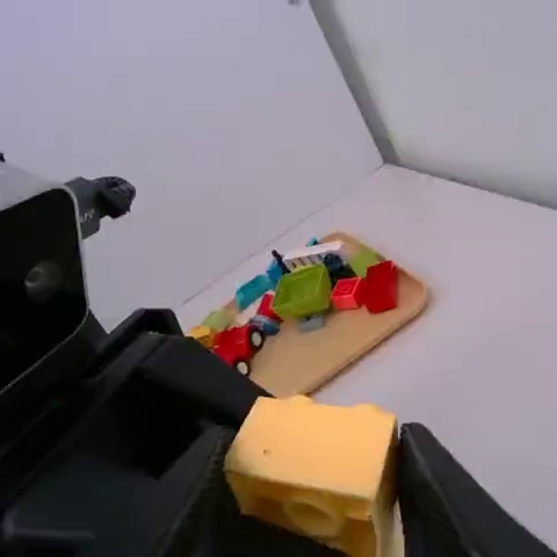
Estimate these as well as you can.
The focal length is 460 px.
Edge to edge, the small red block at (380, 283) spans 3.6 centimeters.
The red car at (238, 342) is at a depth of 54.6 centimeters.
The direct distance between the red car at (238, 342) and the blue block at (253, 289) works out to 12.3 centimeters.
